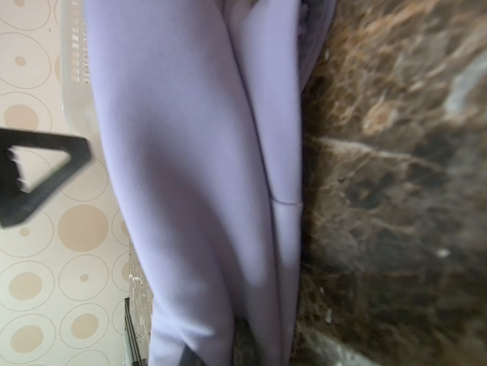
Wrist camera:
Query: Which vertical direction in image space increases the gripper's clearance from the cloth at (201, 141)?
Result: down
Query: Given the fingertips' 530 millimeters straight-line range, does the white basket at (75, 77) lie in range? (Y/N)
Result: Y
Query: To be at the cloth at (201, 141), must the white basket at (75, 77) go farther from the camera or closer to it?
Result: closer
